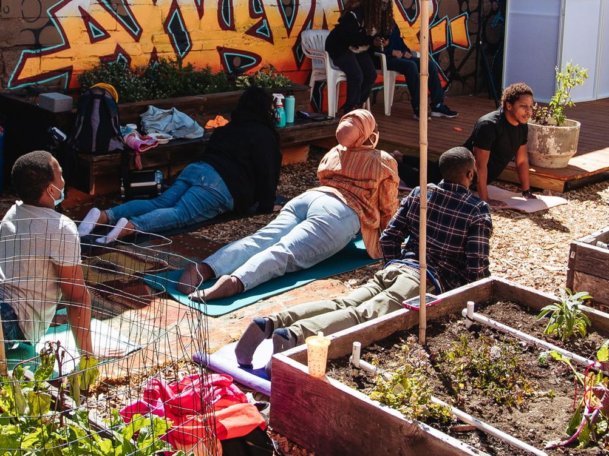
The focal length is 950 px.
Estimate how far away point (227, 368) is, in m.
4.67
